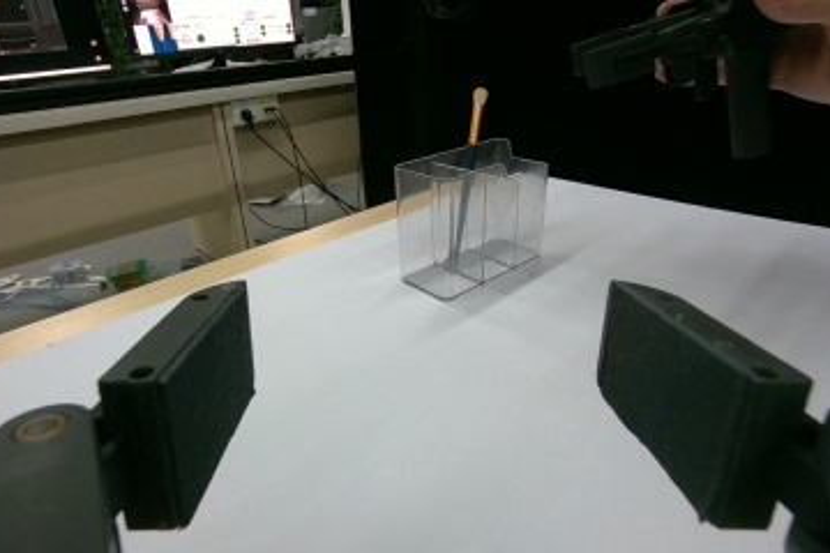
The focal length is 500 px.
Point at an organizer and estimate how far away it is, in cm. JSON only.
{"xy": [471, 190], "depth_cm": 37.1}
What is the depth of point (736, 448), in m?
0.067
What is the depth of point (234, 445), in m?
0.271
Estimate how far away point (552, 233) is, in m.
0.511
